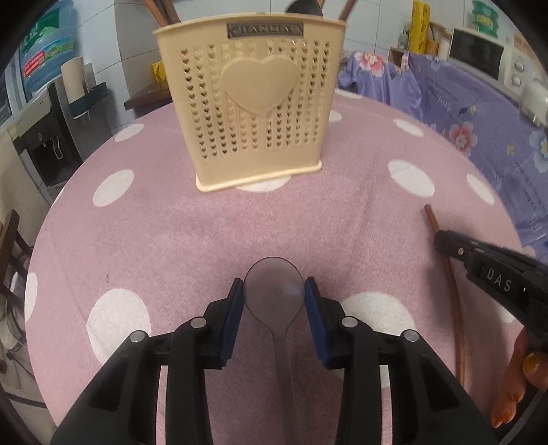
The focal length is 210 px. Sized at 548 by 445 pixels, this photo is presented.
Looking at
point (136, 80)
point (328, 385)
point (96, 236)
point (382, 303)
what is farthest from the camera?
point (136, 80)

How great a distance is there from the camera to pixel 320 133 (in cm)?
18.0

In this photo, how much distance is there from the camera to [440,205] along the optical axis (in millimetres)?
189

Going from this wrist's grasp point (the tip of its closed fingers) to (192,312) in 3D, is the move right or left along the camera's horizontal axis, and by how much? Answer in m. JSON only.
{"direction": "left", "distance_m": 0.055}

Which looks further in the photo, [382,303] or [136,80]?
[136,80]

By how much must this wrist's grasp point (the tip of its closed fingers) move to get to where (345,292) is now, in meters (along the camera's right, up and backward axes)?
(0.049, -0.008, -0.005)

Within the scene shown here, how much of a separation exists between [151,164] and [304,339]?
0.863ft

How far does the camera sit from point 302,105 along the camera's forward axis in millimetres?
152

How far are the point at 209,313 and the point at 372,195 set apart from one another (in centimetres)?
18.1

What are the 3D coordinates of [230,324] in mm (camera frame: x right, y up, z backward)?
(-19, -42, -85)

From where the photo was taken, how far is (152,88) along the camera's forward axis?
599mm

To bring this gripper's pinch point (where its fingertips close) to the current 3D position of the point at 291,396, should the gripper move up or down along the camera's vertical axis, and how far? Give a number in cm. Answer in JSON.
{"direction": "down", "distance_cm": 6.2}

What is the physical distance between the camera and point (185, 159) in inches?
9.18

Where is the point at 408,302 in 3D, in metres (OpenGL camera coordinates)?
(0.100, -0.054, -0.126)

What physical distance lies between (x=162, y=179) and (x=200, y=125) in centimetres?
10.1

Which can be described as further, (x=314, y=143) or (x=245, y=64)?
(x=314, y=143)

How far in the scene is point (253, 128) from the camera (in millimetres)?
158

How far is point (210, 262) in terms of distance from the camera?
0.491ft

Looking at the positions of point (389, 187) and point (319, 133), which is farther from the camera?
point (389, 187)

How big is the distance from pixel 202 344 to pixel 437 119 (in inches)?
39.48

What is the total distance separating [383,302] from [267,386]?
0.096 metres

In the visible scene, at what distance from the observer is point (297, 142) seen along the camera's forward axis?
7.21 inches

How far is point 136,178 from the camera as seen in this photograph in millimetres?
216

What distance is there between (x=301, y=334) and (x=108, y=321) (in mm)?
146

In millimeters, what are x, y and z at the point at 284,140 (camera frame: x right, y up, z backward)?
(8, 79, -176)

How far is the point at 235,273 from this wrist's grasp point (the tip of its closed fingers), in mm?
31

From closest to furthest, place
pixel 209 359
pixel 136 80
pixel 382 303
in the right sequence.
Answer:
pixel 209 359
pixel 382 303
pixel 136 80
